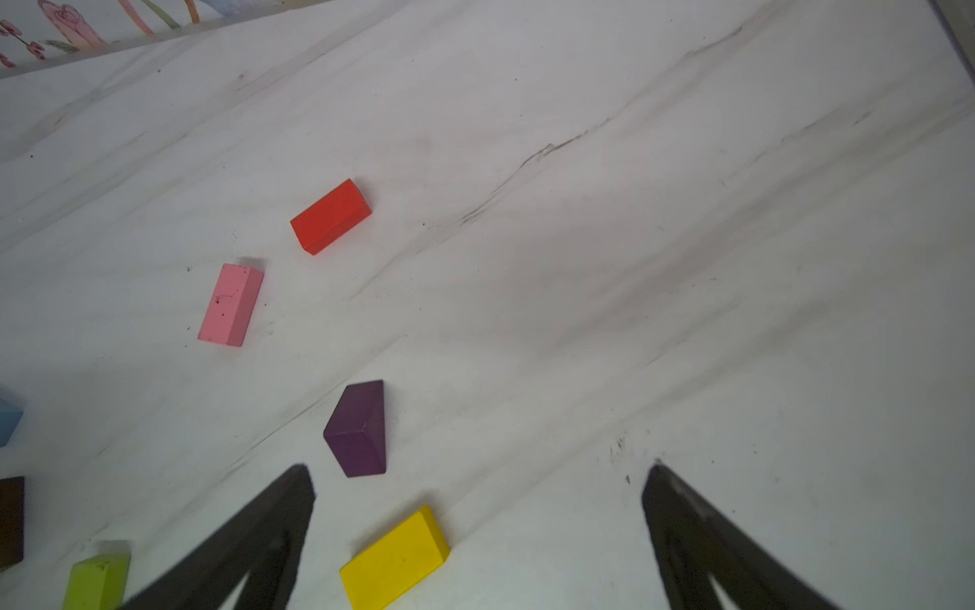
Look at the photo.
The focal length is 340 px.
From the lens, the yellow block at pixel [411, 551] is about 8.0 inches away.
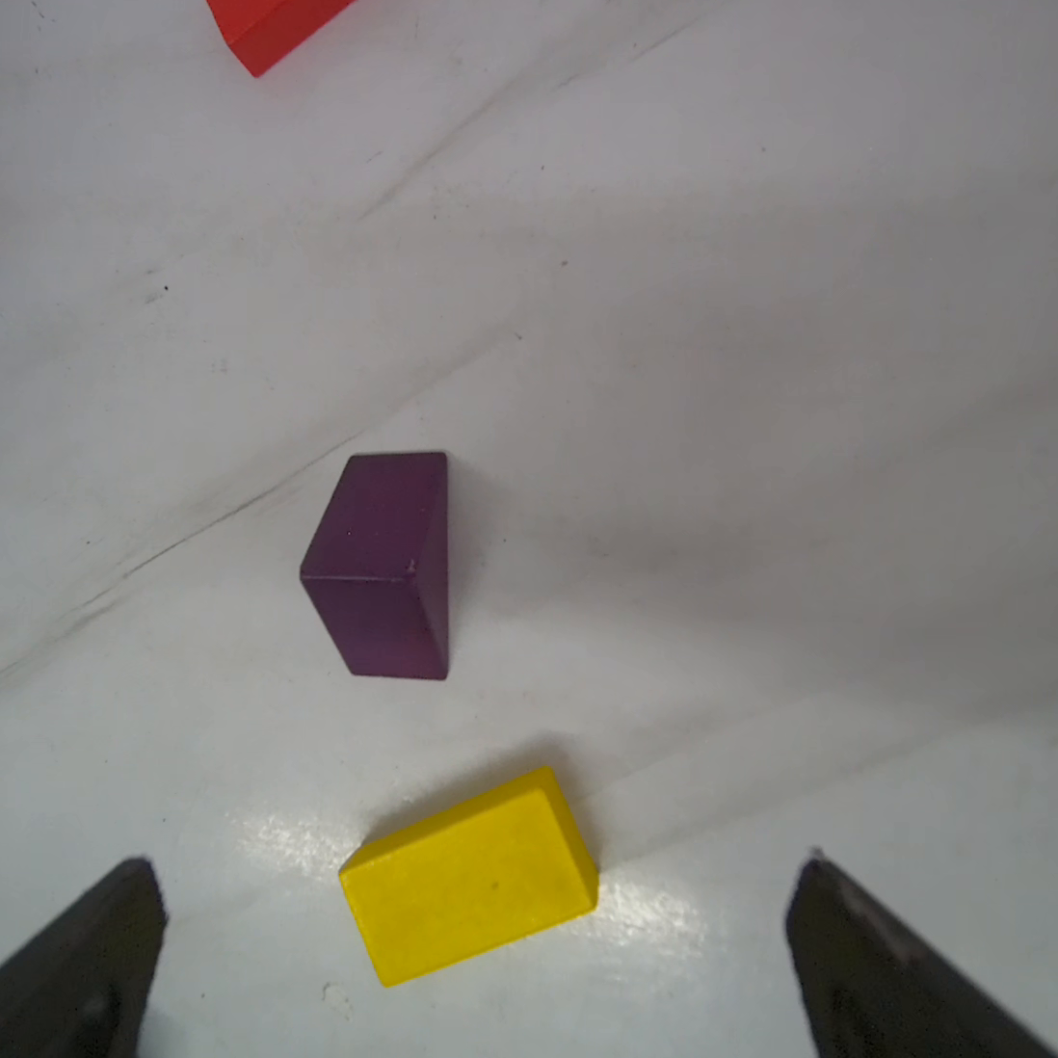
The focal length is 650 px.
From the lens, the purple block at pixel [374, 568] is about 6.0 inches away.
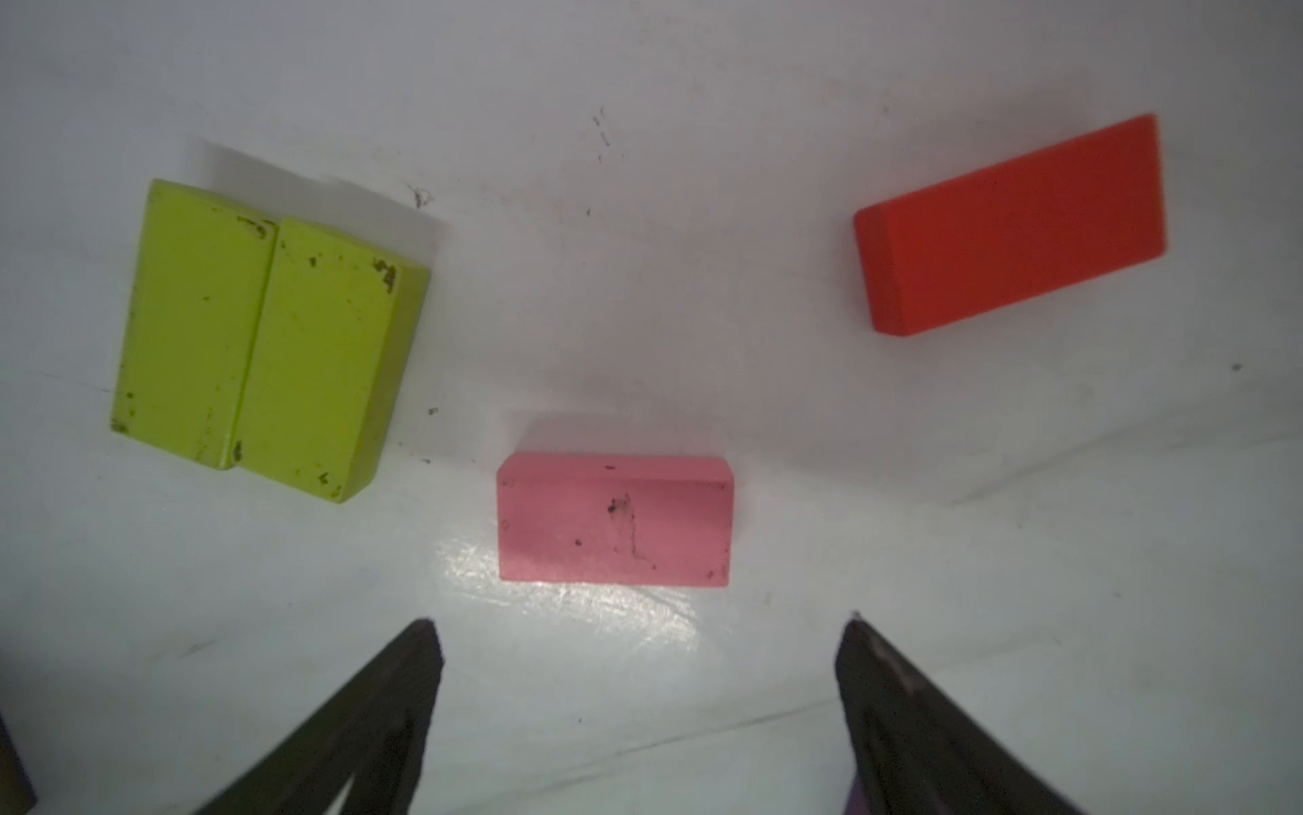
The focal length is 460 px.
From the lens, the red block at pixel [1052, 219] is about 4.0 inches away.
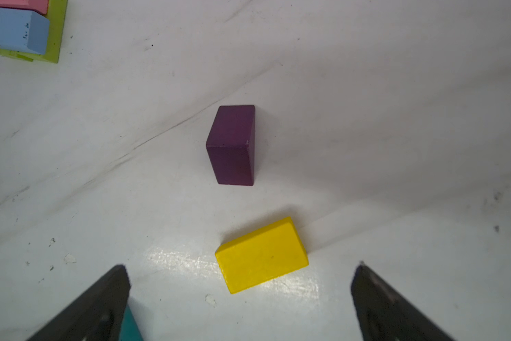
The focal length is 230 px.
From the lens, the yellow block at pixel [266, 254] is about 6.3 inches away.
